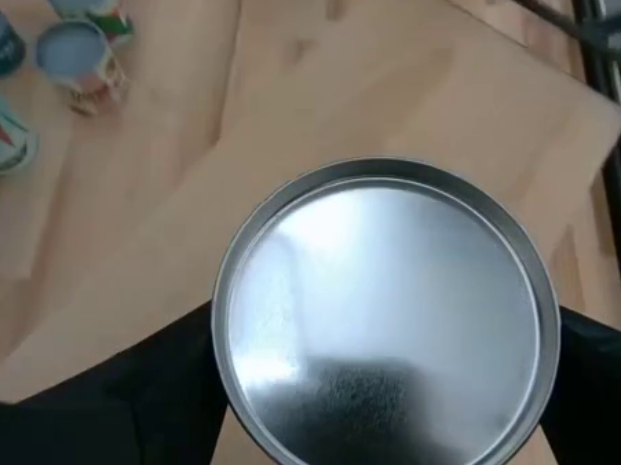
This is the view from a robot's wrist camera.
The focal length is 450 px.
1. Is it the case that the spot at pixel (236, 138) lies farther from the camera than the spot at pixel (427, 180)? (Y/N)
Y
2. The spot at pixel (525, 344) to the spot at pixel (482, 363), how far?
0.9 centimetres
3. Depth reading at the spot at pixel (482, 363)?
8.2 centimetres
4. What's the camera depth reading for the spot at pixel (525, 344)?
8.3 centimetres
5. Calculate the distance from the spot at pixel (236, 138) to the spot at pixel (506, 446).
23.2 centimetres
